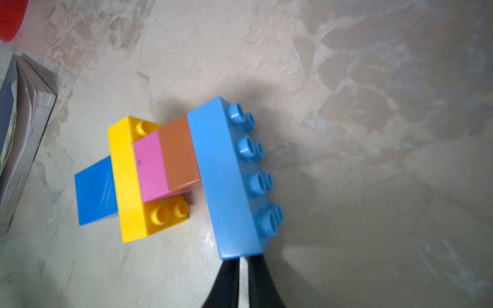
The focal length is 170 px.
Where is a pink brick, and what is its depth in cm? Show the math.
Position in the image: (149, 163)
Endpoints: (144, 137), (156, 199)
Apparent size = sqrt((156 - 144)^2 + (199 - 137)^2) = 63 px
Physical size ≈ 3.2 cm
Depth = focal length * physical size / apparent size = 170 * 3.2 / 63 = 8.6 cm
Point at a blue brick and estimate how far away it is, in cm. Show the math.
Position in the image: (95, 184)
Endpoints: (91, 165), (98, 219)
Apparent size = sqrt((98 - 91)^2 + (219 - 165)^2) = 54 px
Physical size ≈ 3.4 cm
Depth = focal length * physical size / apparent size = 170 * 3.4 / 54 = 10.7 cm
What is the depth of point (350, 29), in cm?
8.9
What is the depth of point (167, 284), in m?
0.121
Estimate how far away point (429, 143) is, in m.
0.074
